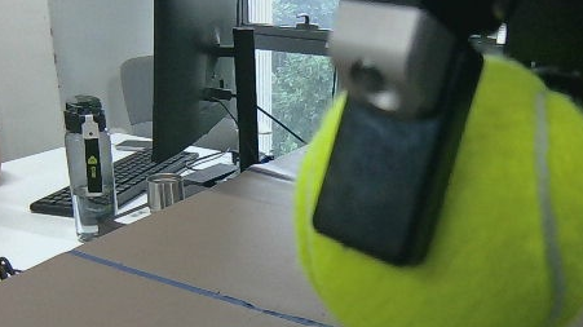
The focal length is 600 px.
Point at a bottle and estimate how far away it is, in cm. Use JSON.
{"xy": [87, 135], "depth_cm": 93.9}
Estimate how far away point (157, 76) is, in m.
0.938
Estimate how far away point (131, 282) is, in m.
0.682
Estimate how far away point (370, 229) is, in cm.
14.7
